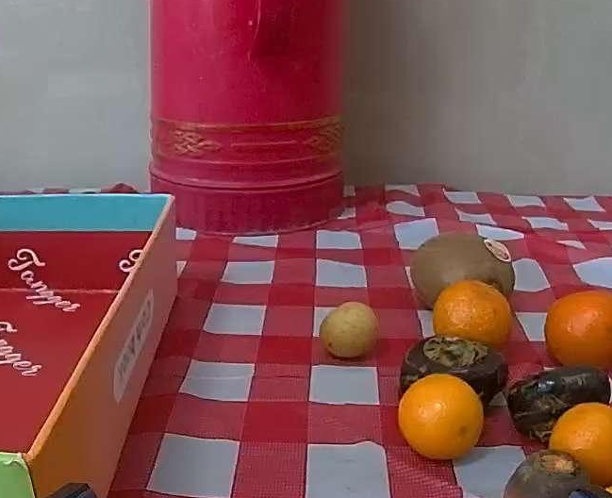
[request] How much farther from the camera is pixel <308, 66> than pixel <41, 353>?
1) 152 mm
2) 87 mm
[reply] 1
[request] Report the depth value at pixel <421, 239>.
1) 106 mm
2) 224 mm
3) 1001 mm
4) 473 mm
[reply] 4
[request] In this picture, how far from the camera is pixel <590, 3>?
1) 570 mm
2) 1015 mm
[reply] 1
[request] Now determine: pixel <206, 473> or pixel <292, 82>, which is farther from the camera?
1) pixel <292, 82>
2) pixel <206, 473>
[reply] 1
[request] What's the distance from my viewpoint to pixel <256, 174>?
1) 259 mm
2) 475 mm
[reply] 2
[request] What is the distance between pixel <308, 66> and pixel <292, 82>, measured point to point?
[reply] 17 mm
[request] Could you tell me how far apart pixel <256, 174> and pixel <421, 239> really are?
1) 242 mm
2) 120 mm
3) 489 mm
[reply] 2
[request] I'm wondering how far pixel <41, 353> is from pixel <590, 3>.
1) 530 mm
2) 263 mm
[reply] 1
